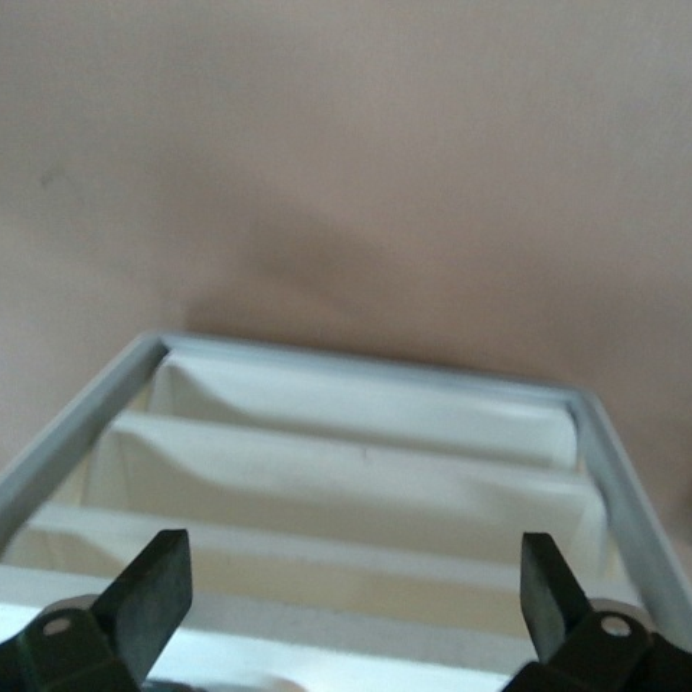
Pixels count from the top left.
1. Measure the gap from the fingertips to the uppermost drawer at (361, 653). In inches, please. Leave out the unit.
1
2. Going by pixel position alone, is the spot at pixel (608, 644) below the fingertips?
yes
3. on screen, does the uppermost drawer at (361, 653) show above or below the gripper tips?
below
